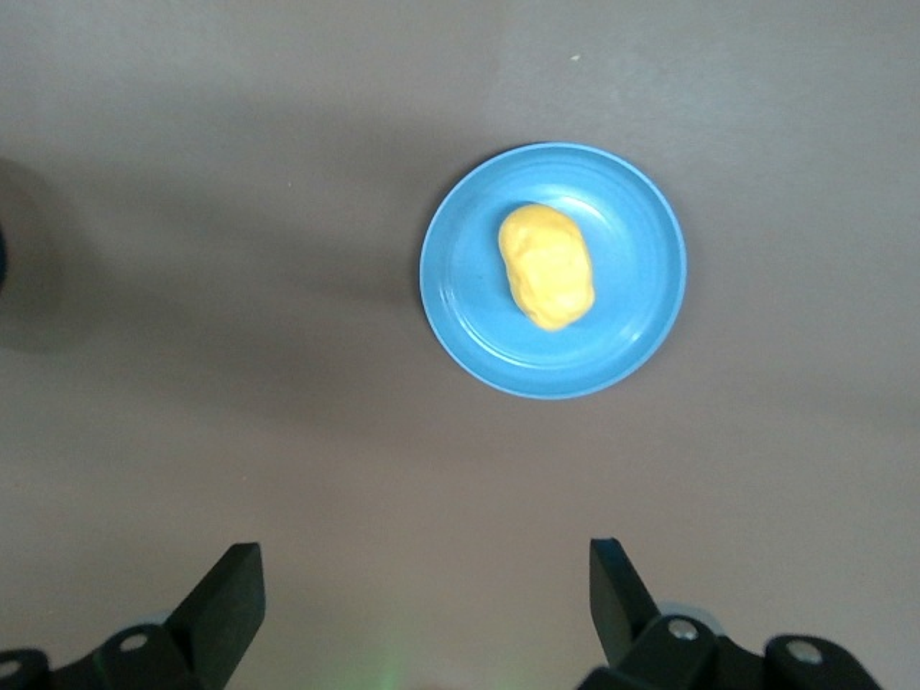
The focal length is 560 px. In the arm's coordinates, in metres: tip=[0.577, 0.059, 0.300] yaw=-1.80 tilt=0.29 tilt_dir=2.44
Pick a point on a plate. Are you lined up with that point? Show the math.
Plate: at (467, 275)
Spot straight below the gripper: (495, 285)
Offset right in the picture ~ -0.021 m
Offset up in the picture ~ 0.008 m
Picture right, in the arm's axes = (cos(yaw), sin(yaw)) = (cos(-1.80), sin(-1.80)) = (-0.227, -0.974)
Picture up, in the arm's axes = (-sin(yaw), cos(yaw)) = (0.974, -0.227)
Move = offset right * picture right + offset up * picture up = -0.021 * (-0.227, -0.974) + 0.008 * (0.974, -0.227) = (0.013, 0.019) m
Goal = tip + move = (0.577, 0.059) + (0.013, 0.019) = (0.590, 0.078) m
Distance to move = sqrt(0.013**2 + 0.019**2) = 0.023 m
Lined up (within 0.02 m)? 0.023 >= 0.02, so no
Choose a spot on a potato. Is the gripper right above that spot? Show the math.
Potato: at (546, 265)
Spot straight below the gripper: (495, 285)
Offset right in the picture ~ 0.039 m
Offset up in the picture ~ 0.027 m
Picture right, in the arm's axes = (cos(yaw), sin(yaw)) = (cos(-1.80), sin(-1.80)) = (-0.227, -0.974)
Picture up, in the arm's axes = (-sin(yaw), cos(yaw)) = (0.974, -0.227)
Move = offset right * picture right + offset up * picture up = 0.039 * (-0.227, -0.974) + 0.027 * (0.974, -0.227) = (0.017, -0.044) m
Goal = tip + move = (0.577, 0.059) + (0.017, -0.044) = (0.594, 0.015) m
Distance to move = sqrt(0.017**2 + (-0.044)**2) = 0.047 m
Lined up (within 0.02 m)? 0.047 >= 0.02, so no
